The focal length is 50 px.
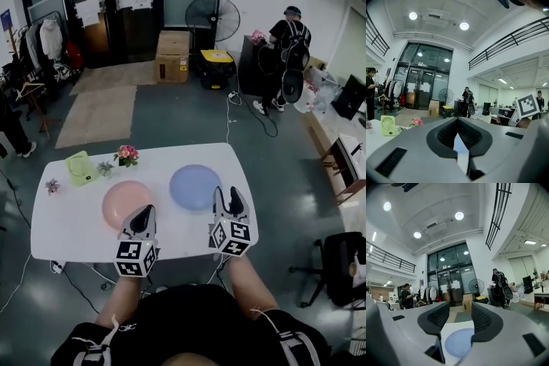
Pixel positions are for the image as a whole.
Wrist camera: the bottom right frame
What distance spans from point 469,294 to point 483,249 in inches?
127.48

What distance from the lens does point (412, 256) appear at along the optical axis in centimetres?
429.3

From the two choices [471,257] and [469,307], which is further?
[471,257]

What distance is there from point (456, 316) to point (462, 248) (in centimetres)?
453.4

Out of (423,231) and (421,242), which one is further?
(421,242)

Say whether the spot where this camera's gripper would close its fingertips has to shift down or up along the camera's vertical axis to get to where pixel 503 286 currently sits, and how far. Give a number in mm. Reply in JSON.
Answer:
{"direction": "down", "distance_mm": 348}

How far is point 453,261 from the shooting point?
162.61 inches

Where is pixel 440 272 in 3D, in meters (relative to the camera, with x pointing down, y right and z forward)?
(-0.124, -1.299, 4.068)

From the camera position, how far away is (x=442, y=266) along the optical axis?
4264 millimetres

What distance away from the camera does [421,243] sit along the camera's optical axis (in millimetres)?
4487

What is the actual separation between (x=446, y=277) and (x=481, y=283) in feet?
7.84

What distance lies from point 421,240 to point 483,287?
20.756 ft

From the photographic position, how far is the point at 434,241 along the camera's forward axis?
4267 mm

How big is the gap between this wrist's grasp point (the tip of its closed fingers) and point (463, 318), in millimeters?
2225

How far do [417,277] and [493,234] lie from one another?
6181 millimetres

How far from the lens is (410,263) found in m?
3.97

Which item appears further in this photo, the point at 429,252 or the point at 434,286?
the point at 429,252

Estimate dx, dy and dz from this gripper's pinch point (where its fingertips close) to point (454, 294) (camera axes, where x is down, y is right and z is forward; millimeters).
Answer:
(1266, -206, 3380)

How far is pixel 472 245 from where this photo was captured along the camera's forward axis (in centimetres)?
368.1

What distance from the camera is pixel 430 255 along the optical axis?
4899 mm

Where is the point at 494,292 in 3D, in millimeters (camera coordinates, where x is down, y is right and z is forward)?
(732, 1531, 1916)

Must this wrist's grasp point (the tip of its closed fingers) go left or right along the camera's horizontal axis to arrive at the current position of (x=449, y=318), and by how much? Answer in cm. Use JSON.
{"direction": "left", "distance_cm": 33.1}

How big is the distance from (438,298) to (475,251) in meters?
4.04

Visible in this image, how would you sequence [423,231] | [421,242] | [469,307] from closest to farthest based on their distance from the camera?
[469,307], [423,231], [421,242]

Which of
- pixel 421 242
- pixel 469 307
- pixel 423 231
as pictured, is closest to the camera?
pixel 469 307

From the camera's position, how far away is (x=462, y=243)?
169.86 inches

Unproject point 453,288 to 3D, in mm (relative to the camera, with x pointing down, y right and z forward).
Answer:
(975, -256, 3574)
